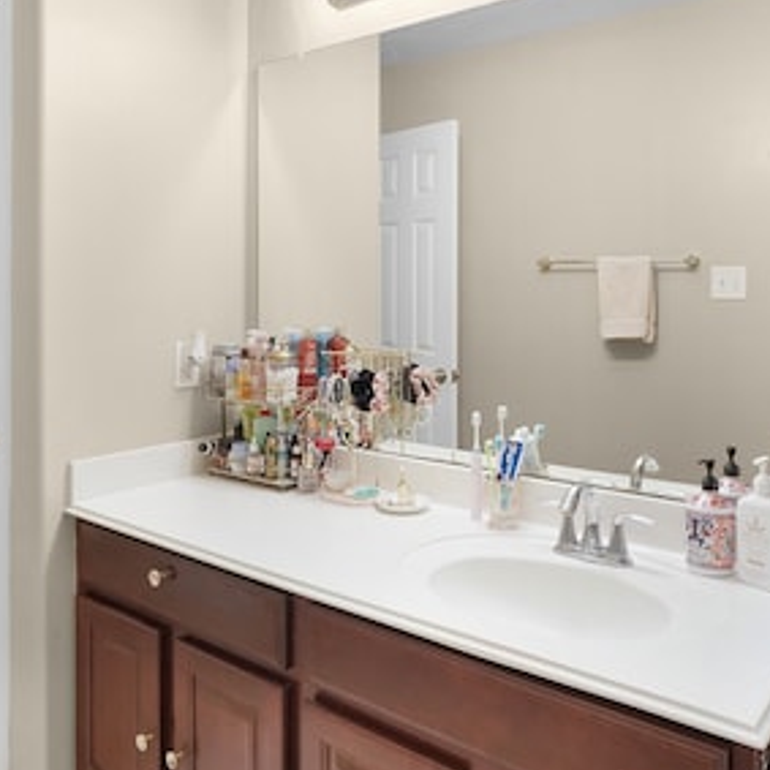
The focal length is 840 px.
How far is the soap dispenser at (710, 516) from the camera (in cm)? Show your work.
Edges: (710, 459), (710, 574)
Real span ~ 20.3 cm
Span in the image = 574 - 459 = 115 px
Depth = focal length * real span / span in the image = 840 * 20.3 / 115 = 148.3 cm
